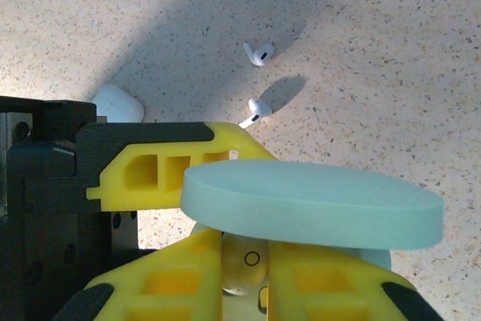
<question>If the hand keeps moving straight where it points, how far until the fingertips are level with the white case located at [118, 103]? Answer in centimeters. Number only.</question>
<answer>24.1</answer>
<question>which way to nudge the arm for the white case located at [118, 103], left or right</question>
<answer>left</answer>
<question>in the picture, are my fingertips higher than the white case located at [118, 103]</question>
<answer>no</answer>
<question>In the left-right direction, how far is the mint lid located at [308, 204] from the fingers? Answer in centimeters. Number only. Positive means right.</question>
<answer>1.1</answer>
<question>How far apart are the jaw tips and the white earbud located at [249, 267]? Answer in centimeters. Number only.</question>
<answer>0.6</answer>
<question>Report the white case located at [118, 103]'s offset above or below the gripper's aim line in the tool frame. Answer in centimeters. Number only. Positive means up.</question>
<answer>-6.2</answer>
